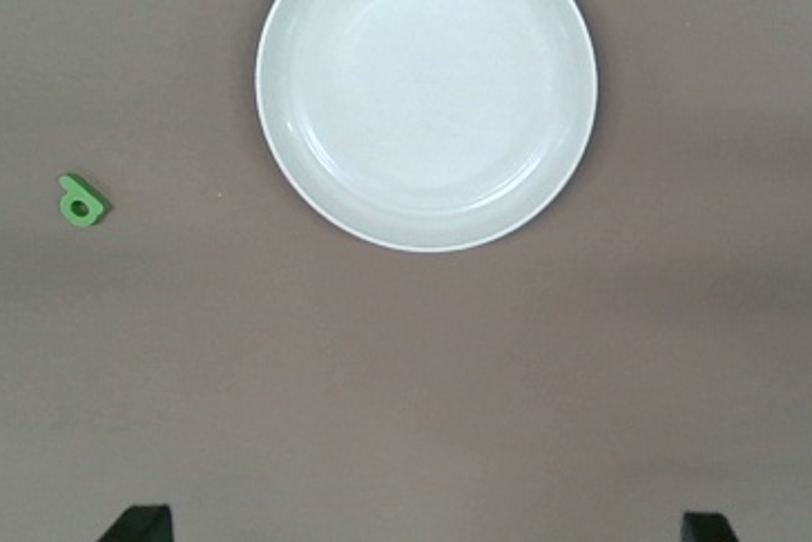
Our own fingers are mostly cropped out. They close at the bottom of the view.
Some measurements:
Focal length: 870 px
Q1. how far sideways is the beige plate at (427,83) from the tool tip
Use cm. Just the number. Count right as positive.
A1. -2.5

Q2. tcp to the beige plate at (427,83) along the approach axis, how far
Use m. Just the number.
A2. 0.373

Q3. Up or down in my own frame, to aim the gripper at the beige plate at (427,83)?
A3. up

